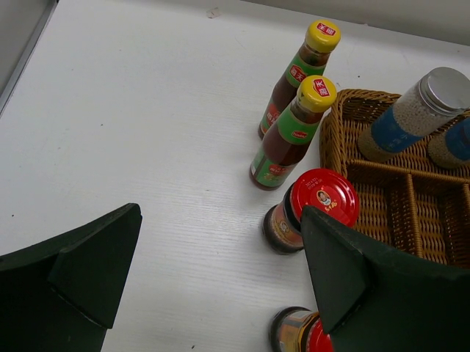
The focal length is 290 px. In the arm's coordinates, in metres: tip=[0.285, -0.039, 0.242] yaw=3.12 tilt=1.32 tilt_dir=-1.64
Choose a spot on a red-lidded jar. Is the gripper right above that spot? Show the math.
Red-lidded jar: at (322, 188)
Spot straight below the gripper: (195, 269)
Error right in the picture ~ 0.109 m
Error up in the picture ~ 0.058 m
Picture right, in the arm's axes = (cos(yaw), sin(yaw)) = (cos(3.12), sin(3.12)) = (-1.000, 0.022)
Picture up, in the arm's axes = (-sin(yaw), cos(yaw)) = (-0.022, -1.000)
Move = error right * picture right + error up * picture up = 0.109 * (-1.000, 0.022) + 0.058 * (-0.022, -1.000) = (-0.110, -0.056) m
Target = tip + move = (0.285, -0.039) + (-0.110, -0.056) = (0.175, -0.095) m
Length of the move = sqrt((-0.110)**2 + (-0.056)**2) = 0.123 m
Lined up (within 0.02 m)? 0.123 >= 0.02, so no
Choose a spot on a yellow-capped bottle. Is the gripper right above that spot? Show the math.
Yellow-capped bottle: at (286, 142)
Spot straight below the gripper: (195, 269)
Error right in the picture ~ 0.083 m
Error up in the picture ~ 0.113 m
Picture right, in the arm's axes = (cos(yaw), sin(yaw)) = (cos(3.12), sin(3.12)) = (-1.000, 0.022)
Picture up, in the arm's axes = (-sin(yaw), cos(yaw)) = (-0.022, -1.000)
Move = error right * picture right + error up * picture up = 0.083 * (-1.000, 0.022) + 0.113 * (-0.022, -1.000) = (-0.085, -0.111) m
Target = tip + move = (0.285, -0.039) + (-0.085, -0.111) = (0.200, -0.150) m
Length of the move = sqrt((-0.085)**2 + (-0.111)**2) = 0.140 m
Lined up (within 0.02 m)? 0.140 >= 0.02, so no
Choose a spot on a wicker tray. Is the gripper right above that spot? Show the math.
Wicker tray: at (391, 191)
Spot straight below the gripper: (195, 269)
Error right in the picture ~ 0.274 m
Error up in the picture ~ 0.110 m
Picture right, in the arm's axes = (cos(yaw), sin(yaw)) = (cos(3.12), sin(3.12)) = (-1.000, 0.022)
Picture up, in the arm's axes = (-sin(yaw), cos(yaw)) = (-0.022, -1.000)
Move = error right * picture right + error up * picture up = 0.274 * (-1.000, 0.022) + 0.110 * (-0.022, -1.000) = (-0.276, -0.104) m
Target = tip + move = (0.285, -0.039) + (-0.276, -0.104) = (0.009, -0.143) m
Length of the move = sqrt((-0.276)**2 + (-0.104)**2) = 0.295 m
Lined up (within 0.02 m)? 0.295 >= 0.02, so no
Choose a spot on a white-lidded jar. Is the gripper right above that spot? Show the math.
White-lidded jar: at (439, 97)
Spot straight below the gripper: (195, 269)
Error right in the picture ~ 0.247 m
Error up in the picture ~ 0.162 m
Picture right, in the arm's axes = (cos(yaw), sin(yaw)) = (cos(3.12), sin(3.12)) = (-1.000, 0.022)
Picture up, in the arm's axes = (-sin(yaw), cos(yaw)) = (-0.022, -1.000)
Move = error right * picture right + error up * picture up = 0.247 * (-1.000, 0.022) + 0.162 * (-0.022, -1.000) = (-0.251, -0.157) m
Target = tip + move = (0.285, -0.039) + (-0.251, -0.157) = (0.034, -0.196) m
Length of the move = sqrt((-0.251)**2 + (-0.157)**2) = 0.296 m
Lined up (within 0.02 m)? 0.296 >= 0.02, so no
